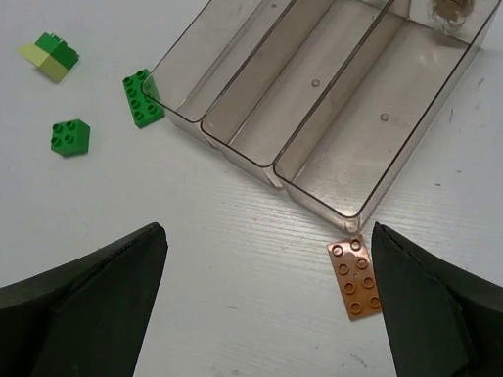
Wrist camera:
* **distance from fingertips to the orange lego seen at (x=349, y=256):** 7.5 inches
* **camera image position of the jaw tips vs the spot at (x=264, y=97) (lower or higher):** lower
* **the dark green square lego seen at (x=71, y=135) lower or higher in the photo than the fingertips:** higher
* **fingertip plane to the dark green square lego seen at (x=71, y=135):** 8.5 inches
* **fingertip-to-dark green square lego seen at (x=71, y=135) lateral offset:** left 8.7 inches
